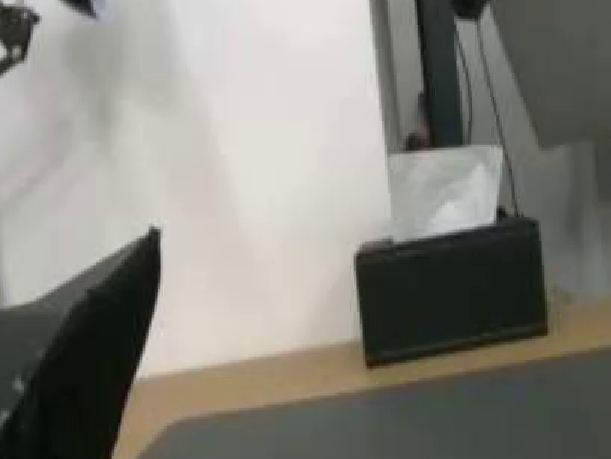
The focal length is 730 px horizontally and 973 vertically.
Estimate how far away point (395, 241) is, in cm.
82.5
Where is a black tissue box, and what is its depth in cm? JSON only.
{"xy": [469, 289], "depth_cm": 77.4}
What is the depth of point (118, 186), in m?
0.96
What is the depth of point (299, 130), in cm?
93.5
